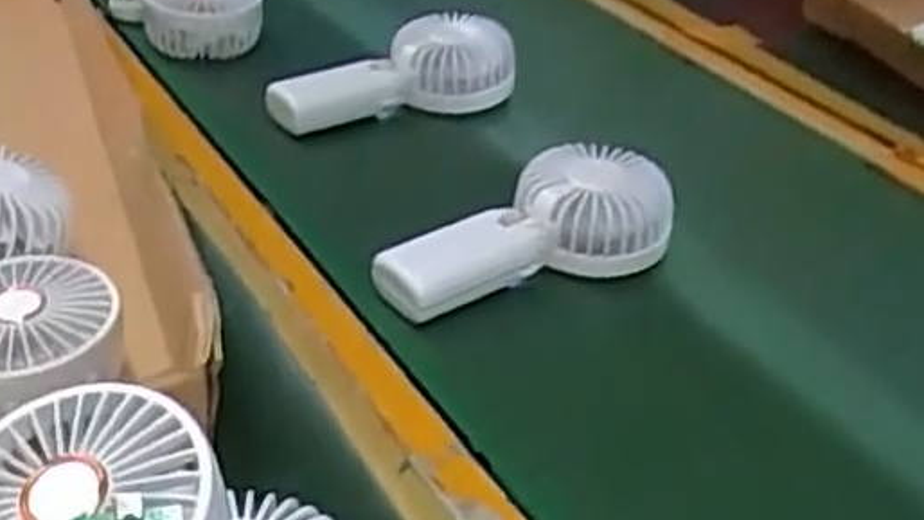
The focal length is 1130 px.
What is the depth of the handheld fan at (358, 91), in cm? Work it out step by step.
Edge pixels: (265, 89), (515, 56)
Physical size: about 17.6 cm
Size in pixels = sqrt((515 - 265)^2 + (89 - 56)^2) = 252 px
Distance = focal length * physical size / size in pixels = 1130 * 17.6 / 252 = 78.9 cm
